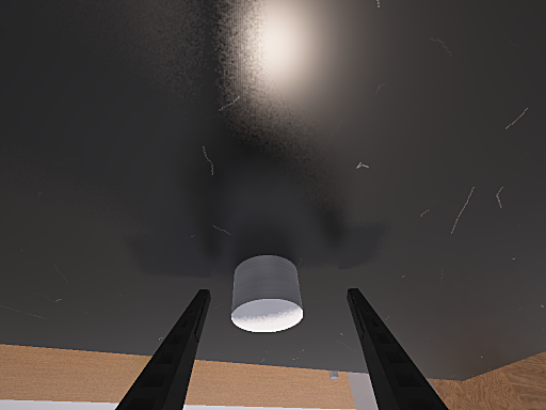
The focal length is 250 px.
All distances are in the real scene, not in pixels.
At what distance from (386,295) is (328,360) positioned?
13.5 cm

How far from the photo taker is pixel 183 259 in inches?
5.81

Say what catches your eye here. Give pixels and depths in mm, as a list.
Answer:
- cylinder [266, 295]: 130 mm

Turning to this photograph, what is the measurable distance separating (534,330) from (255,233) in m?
0.311

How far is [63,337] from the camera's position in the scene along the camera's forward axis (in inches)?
8.05

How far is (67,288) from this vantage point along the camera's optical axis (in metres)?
0.160

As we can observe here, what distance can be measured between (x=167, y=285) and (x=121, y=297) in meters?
0.036

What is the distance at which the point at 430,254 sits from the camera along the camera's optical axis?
15.8 cm

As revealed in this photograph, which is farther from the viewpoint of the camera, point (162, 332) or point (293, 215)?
point (162, 332)

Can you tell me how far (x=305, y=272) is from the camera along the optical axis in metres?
0.163

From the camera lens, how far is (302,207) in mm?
126

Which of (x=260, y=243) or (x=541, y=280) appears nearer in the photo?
(x=260, y=243)

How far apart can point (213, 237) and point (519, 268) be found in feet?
0.676

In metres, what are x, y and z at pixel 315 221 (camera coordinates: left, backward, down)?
(-0.022, -0.133, 0.009)

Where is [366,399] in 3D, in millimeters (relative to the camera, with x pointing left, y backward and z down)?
(-685, -1863, 1429)

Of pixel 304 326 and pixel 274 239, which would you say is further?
pixel 304 326

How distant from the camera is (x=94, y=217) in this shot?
0.401 ft

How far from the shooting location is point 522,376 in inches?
52.61
